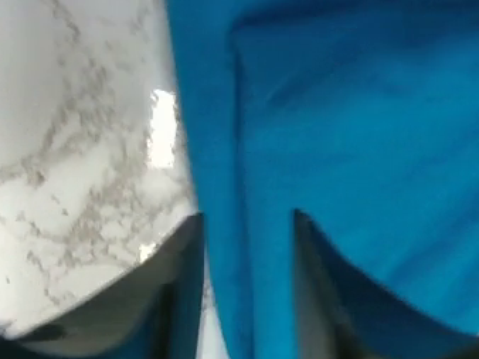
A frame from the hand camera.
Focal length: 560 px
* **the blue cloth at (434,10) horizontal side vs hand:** right
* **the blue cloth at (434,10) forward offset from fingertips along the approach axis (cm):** 6
